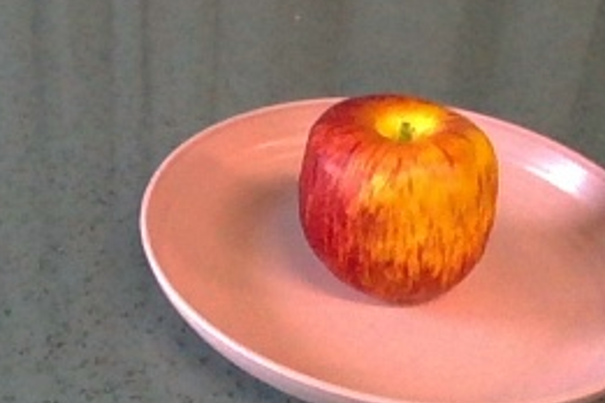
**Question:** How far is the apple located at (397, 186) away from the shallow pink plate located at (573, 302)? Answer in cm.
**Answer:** 9.0 cm

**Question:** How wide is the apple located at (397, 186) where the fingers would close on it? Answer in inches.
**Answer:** 2.6 in

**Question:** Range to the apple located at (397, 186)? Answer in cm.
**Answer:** 30.5 cm

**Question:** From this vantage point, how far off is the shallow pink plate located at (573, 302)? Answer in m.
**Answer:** 0.336 m

